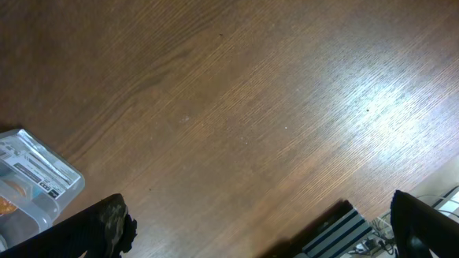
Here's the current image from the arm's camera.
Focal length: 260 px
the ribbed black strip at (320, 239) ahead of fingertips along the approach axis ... 8.2 in
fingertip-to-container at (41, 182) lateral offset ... left by 9.5 in
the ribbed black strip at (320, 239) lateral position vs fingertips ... right by 4.3 in
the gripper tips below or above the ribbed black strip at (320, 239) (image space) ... above
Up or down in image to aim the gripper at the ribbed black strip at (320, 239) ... down
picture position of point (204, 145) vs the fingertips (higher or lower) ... higher
